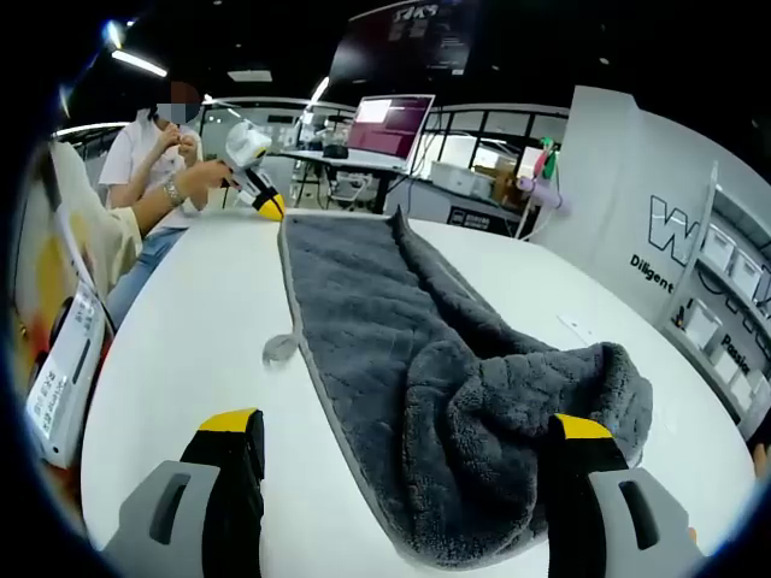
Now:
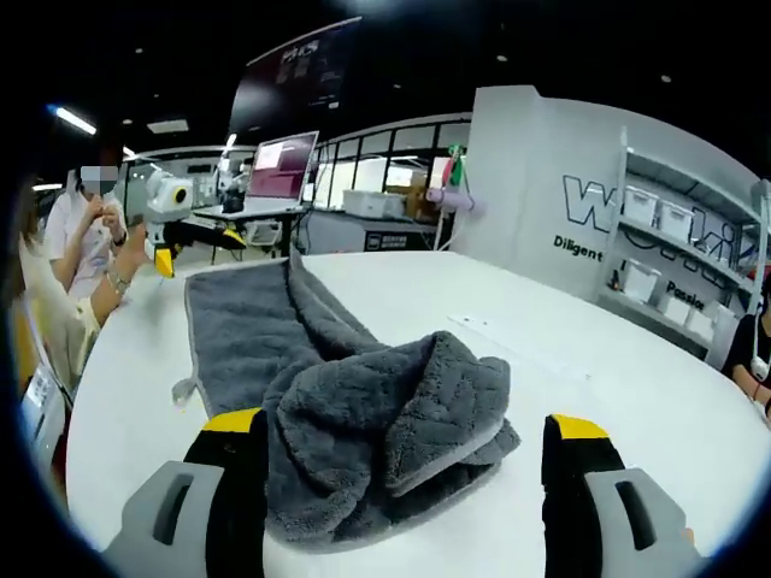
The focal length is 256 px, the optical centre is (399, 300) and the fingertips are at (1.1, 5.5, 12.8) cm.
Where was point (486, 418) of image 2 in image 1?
[643, 437]
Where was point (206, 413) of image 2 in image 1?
[314, 387]
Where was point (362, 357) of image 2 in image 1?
[546, 355]
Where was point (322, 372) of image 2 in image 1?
[512, 368]
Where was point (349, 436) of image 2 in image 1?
[516, 443]
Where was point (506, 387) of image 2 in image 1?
[652, 409]
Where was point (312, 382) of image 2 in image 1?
[501, 378]
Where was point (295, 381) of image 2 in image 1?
[473, 372]
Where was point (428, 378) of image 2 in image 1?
[613, 392]
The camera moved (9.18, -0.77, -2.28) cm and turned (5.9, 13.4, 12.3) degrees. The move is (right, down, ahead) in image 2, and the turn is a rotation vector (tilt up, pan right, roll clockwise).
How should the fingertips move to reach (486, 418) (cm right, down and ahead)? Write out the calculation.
Match in image 1: (643, 437)
Lens distortion: too large to triangulate
Depth by eye: about 13.4 cm
Right of the camera: about 5.2 cm
Down from the camera: about 7.0 cm
Offset = (right, down, depth) - fingertips = (5.2, 7.0, 13.4) - (1.1, 5.5, 12.8) = (4.1, 1.5, 0.6) cm
Between the fingers? maybe
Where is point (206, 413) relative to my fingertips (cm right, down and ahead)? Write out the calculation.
Match in image 1: (314, 387)
Lens distortion: too large to triangulate
Depth by eye: about 15.7 cm
Right of the camera: about -16.7 cm
Down from the camera: about 9.8 cm
Offset = (right, down, depth) - fingertips = (-16.7, 9.8, 15.7) - (1.1, 5.5, 12.8) = (-17.8, 4.3, 2.9) cm
Between the fingers? no
